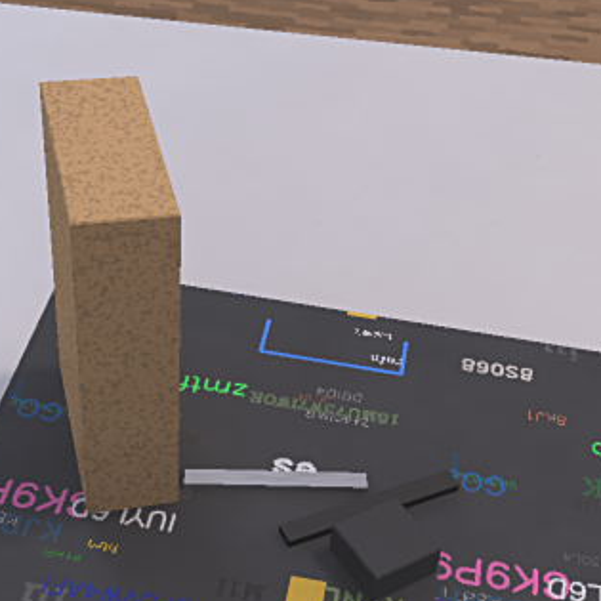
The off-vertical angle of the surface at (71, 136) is 90 degrees.
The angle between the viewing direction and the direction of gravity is 51 degrees.
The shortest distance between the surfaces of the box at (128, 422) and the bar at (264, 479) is 0.5 centimetres.
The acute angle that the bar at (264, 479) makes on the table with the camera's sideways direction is 2 degrees.
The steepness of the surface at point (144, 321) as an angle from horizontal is 90 degrees.
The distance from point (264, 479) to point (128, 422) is 8.4 centimetres.
